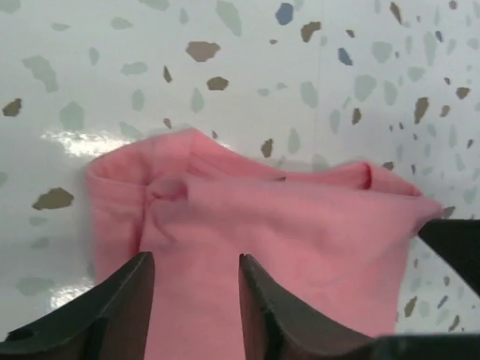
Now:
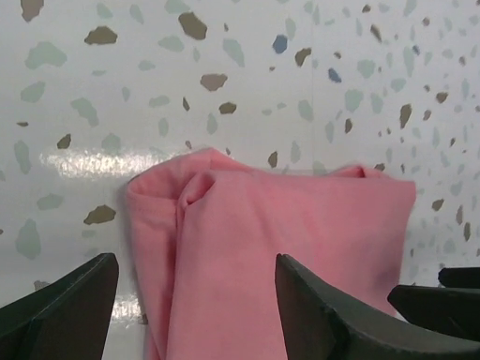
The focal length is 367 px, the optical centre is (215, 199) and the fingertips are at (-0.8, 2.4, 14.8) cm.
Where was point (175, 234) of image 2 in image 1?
[141, 228]
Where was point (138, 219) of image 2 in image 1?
[100, 207]
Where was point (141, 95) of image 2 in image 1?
[112, 59]
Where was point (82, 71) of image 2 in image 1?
[40, 23]
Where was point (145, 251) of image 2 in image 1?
[106, 245]
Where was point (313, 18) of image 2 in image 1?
out of view
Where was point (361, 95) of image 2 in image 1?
[373, 82]
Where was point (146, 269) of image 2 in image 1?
[106, 265]
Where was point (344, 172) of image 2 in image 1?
[348, 170]
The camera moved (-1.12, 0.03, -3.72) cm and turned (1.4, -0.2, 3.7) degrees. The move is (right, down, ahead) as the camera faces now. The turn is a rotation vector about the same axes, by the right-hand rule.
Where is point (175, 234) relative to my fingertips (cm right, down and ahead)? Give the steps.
Match in image 1: (141, 228)
Lens distortion: small
Corrected for the turn = (141, 228) rotated by (-1.4, 0.2, -3.7) degrees = (144, 242)
Shift in x = 144 - 175 = -31 px
Pixels from centre = 144 - 215 = -71 px
Depth = (focal length * move right - pixels from centre * move ahead) / shift = (367 * (-1.12) - (-71) * (-3.72)) / (-31) = (-411.04 - 264.12) / (-31) = -675.16 / (-31) = 21.8 cm
Right of the camera = (x - centre x) * depth / focal length = (175 - 215) * 21.8 / 367 = -2.4 cm
Down from the camera = (y - centre y) * depth / focal length = (234 - 199) * 21.8 / 367 = 2.1 cm
From the fingertips = (right, down, depth) - fingertips = (-2.4, 2.1, 21.8) - (-0.8, 2.4, 14.8) = (-1.6, -0.3, 7.0) cm
Between the fingers? no
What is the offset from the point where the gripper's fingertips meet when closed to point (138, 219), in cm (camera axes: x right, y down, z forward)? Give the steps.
Match in image 1: (100, 207)
Lens distortion: small
Corrected for the turn = (100, 207) rotated by (-1.4, 0.2, -3.7) degrees = (102, 223)
Shift in x = 102 - 138 = -36 px
Pixels from centre = 102 - 215 = -113 px
Depth = (focal length * move right - pixels from centre * move ahead) / shift = (367 * (-1.12) - (-113) * (-3.72)) / (-36) = (-411.04 - 420.36) / (-36) = -831.4 / (-36) = 23.1 cm
Right of the camera = (x - centre x) * depth / focal length = (138 - 215) * 23.1 / 367 = -4.8 cm
Down from the camera = (y - centre y) * depth / focal length = (219 - 199) * 23.1 / 367 = 1.3 cm
From the fingertips = (right, down, depth) - fingertips = (-4.8, 1.3, 23.1) - (-0.8, 2.4, 14.8) = (-4.0, -1.1, 8.3) cm
Between the fingers? no
